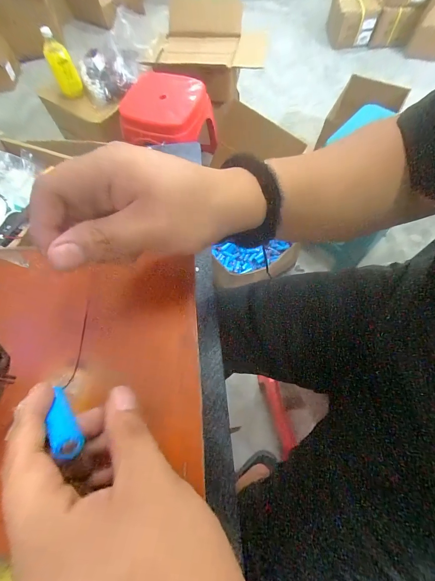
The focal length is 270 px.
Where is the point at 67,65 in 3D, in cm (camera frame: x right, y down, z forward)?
(-52.1, -77.8, 92.9)

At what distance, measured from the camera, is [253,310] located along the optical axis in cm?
50.3

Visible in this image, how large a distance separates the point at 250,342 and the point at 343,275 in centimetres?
20.3

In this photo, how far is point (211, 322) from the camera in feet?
1.09

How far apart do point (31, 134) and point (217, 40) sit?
3.917 feet

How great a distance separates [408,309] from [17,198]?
1.986 ft

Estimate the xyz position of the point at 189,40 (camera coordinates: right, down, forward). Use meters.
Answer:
(-0.117, -1.029, 1.106)

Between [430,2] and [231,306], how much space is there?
2.14m

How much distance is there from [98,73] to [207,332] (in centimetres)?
117.6

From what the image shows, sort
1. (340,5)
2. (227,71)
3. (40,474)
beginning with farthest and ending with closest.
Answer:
(340,5), (227,71), (40,474)

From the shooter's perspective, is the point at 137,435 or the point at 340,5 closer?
the point at 137,435

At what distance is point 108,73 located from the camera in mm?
1010

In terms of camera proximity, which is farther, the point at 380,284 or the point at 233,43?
the point at 233,43

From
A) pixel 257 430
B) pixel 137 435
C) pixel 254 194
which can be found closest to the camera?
pixel 137 435

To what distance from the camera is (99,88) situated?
3.255ft

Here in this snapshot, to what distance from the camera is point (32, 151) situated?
390mm

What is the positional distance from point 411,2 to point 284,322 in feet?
6.91

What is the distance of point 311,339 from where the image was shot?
1.613 ft

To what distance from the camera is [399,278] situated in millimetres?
429

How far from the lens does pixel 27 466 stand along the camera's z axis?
0.379 ft

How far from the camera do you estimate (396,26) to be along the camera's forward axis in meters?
1.51

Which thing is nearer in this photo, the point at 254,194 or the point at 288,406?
the point at 254,194

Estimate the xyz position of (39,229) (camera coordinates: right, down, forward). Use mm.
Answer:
(-96, -33, 145)
